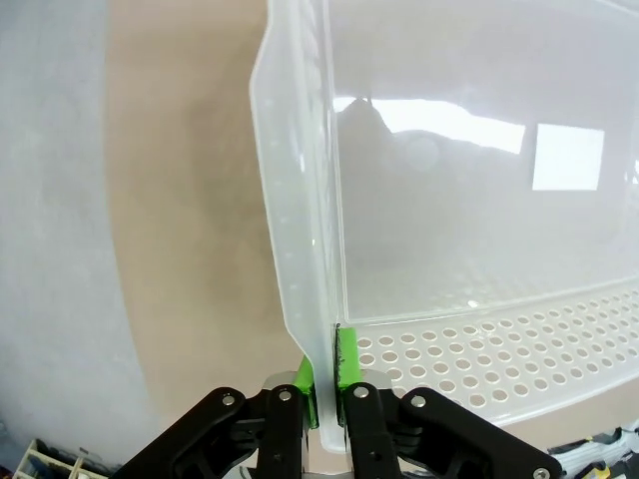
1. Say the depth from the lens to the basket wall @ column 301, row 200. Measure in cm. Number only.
9.3
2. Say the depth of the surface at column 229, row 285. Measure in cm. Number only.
19.2
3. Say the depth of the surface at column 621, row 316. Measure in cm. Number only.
17.1
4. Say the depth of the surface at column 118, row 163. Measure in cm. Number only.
16.0
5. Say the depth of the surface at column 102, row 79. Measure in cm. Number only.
14.8
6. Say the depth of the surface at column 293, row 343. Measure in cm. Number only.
21.0
